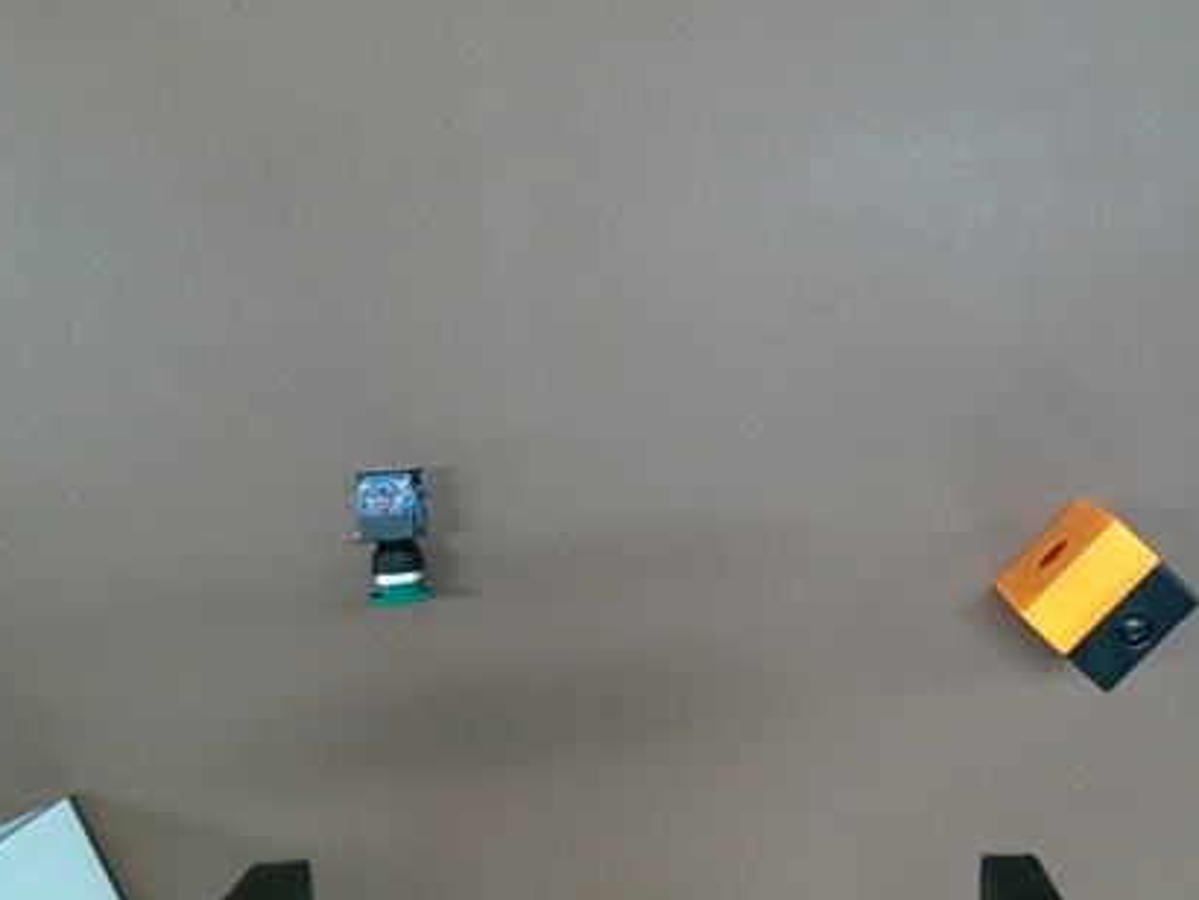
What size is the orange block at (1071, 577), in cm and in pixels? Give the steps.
True size ≈ 7.1 cm
Edges: (1028, 621), (1125, 524)
Size in pixels = sqrt((1125 - 1028)^2 + (621 - 524)^2) = 137 px
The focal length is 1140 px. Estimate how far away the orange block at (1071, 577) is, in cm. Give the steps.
Depth = focal length * true size / size in pixels = 1140 * 7.1 / 137 = 59.1 cm
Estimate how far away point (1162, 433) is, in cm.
65.3
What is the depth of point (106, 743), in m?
0.698
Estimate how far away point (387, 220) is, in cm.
65.3
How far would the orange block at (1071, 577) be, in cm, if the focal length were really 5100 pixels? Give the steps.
Depth = focal length * true size / size in pixels = 5100 * 7.1 / 137 = 264.3 cm
